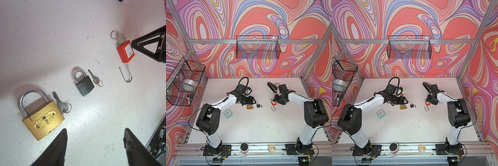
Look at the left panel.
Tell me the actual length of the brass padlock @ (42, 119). 2.8 in
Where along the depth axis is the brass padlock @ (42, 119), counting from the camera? 5.6 in
